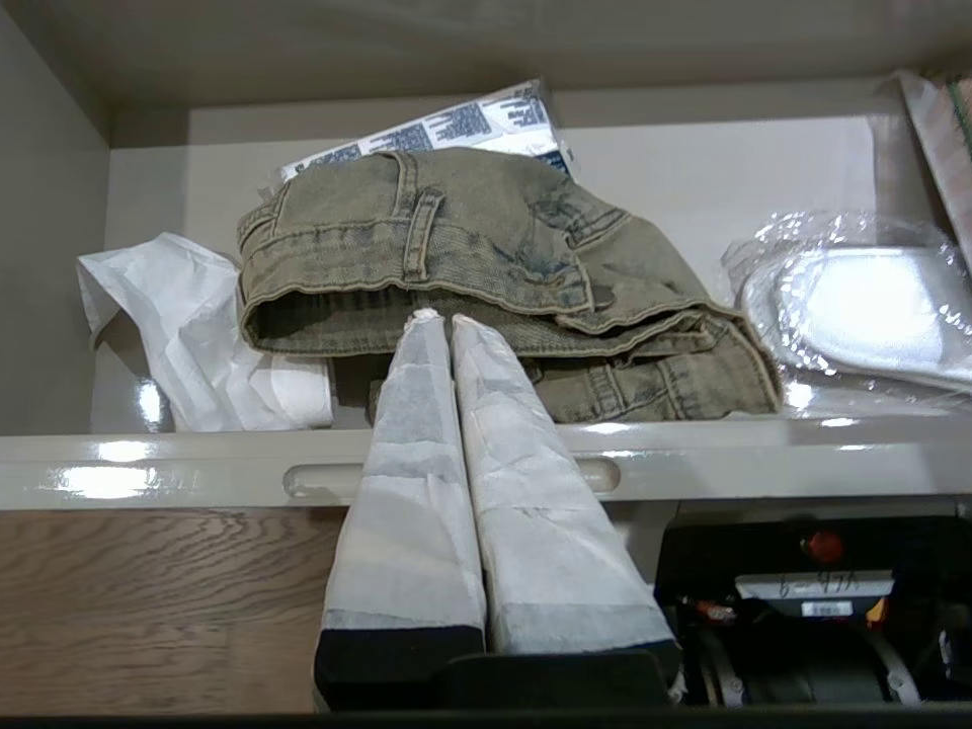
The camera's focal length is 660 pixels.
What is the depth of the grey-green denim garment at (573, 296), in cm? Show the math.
True span ≈ 27.7 cm
Opposite edges: (243, 218), (756, 340)
Span in the image = sqrt((756 - 243)^2 + (340 - 218)^2) = 527 px
Distance = focal length * true span / span in the image = 660 * 27.7 / 527 = 34.7 cm
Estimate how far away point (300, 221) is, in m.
0.359
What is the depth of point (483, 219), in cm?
34.4
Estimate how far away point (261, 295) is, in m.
0.347
